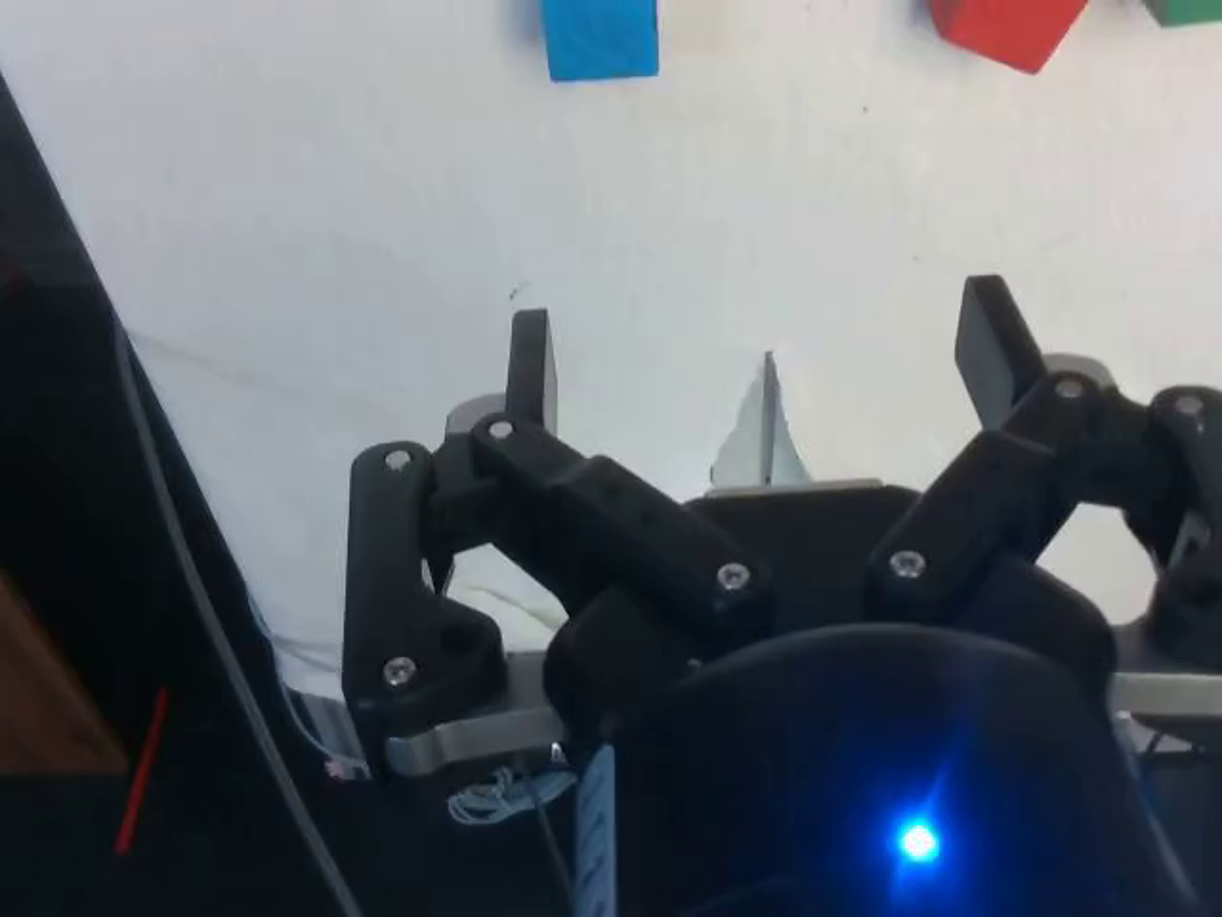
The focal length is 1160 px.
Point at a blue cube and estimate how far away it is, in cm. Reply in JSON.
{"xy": [600, 39], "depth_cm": 49.8}
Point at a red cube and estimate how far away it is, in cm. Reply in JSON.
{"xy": [1016, 33], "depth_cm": 50.0}
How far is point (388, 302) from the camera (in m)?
0.673
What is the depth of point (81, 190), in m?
0.620
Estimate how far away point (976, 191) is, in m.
0.615
